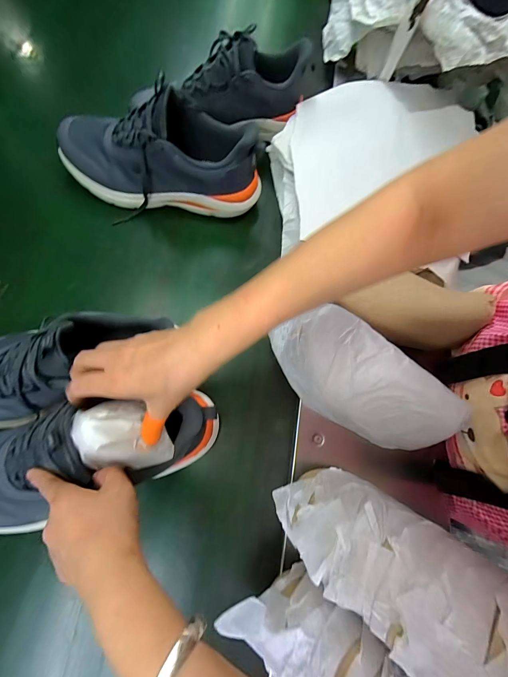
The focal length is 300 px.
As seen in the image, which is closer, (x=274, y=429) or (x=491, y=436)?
(x=491, y=436)

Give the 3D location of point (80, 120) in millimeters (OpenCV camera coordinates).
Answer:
(-279, -350, 480)

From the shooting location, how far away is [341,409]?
38.9 centimetres

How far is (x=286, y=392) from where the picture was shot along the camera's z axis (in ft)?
1.484

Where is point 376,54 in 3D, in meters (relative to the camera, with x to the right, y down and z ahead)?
(0.249, -0.574, 0.606)

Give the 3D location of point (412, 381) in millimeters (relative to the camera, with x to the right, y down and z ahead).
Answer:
(183, 50, 347)

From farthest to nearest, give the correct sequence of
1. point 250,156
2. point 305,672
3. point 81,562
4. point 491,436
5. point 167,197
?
1. point 167,197
2. point 250,156
3. point 491,436
4. point 305,672
5. point 81,562

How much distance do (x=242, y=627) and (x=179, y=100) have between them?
0.666 meters

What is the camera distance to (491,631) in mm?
211

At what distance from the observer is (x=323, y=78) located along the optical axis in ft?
2.101

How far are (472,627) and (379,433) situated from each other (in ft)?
0.641

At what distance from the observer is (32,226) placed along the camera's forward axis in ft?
1.640

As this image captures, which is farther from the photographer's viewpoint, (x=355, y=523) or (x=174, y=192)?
(x=174, y=192)

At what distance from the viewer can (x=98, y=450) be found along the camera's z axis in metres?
0.270

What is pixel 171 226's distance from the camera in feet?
1.719

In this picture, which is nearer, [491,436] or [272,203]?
[491,436]

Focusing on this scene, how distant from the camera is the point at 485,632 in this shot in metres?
0.211

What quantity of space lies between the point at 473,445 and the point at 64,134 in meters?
0.725

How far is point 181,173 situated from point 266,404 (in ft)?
1.213

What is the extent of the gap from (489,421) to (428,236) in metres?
0.237

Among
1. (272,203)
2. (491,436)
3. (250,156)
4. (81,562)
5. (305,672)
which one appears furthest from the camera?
(272,203)

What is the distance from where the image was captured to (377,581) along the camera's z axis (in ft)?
0.825

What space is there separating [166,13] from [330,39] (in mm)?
559
